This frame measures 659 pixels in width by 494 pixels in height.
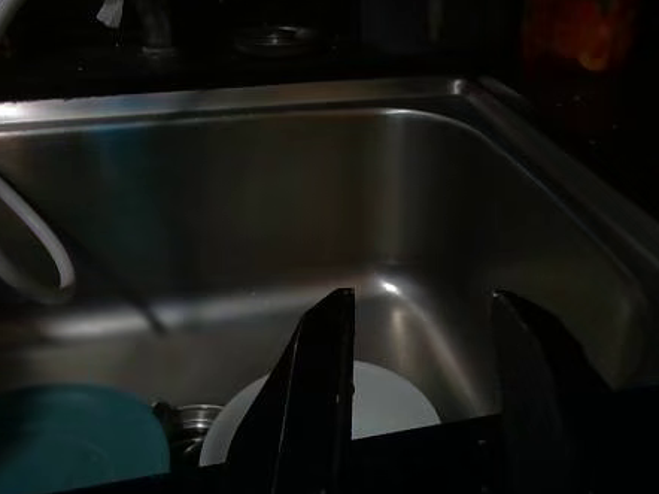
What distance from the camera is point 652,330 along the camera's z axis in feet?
0.889

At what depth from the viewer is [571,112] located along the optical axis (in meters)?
0.412

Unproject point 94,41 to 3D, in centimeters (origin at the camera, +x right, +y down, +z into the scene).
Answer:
(-21.1, -18.5, 54.6)

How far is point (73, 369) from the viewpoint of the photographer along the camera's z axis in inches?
20.23

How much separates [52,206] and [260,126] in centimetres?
17.9

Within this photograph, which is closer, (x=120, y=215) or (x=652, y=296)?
(x=652, y=296)

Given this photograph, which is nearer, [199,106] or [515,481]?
[515,481]

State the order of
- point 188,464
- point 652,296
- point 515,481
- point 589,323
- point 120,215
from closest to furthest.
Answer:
point 515,481
point 652,296
point 589,323
point 188,464
point 120,215

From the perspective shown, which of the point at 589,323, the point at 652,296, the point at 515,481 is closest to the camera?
the point at 515,481

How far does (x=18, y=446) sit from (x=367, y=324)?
0.916 ft

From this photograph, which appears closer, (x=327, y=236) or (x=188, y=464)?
(x=188, y=464)

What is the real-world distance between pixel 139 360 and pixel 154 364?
1.3 centimetres

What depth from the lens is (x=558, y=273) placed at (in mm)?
360

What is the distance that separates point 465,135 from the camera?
474 mm

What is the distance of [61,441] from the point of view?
45.3 centimetres

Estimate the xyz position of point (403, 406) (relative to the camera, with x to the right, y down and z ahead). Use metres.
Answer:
(0.052, 0.111, 0.422)

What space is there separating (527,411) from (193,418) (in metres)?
0.417

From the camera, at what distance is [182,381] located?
50.8 cm

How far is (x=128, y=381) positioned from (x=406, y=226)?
266 mm

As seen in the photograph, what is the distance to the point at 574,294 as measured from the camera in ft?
1.123

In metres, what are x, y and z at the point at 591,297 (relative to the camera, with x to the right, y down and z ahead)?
(0.145, 0.028, 0.326)

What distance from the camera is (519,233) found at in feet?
1.330

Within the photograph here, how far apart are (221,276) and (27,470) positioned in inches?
8.08
